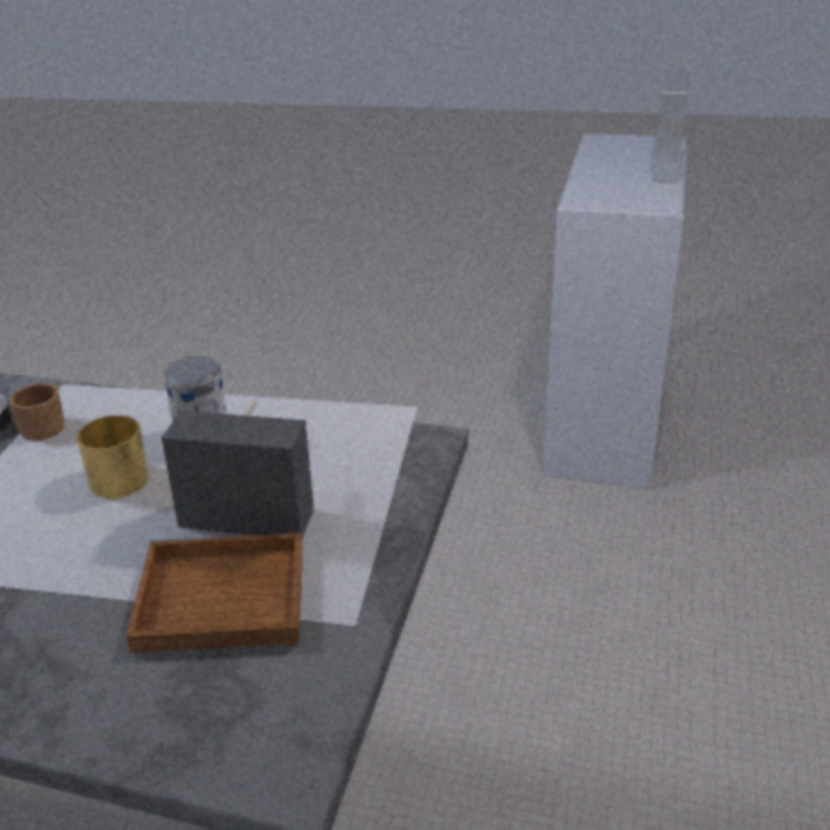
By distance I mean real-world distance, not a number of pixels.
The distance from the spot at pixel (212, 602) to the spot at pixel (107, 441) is 31.8 centimeters.
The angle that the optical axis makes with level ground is 33 degrees.
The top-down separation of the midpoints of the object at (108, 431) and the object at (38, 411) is 18.9 centimeters.
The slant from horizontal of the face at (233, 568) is 0 degrees.
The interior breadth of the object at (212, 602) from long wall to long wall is 13.4 centimeters.
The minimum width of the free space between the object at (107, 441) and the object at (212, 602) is 12.8 centimeters.
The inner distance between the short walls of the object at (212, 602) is 15.9 centimeters.
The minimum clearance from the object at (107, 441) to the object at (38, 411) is 11.7 centimeters.
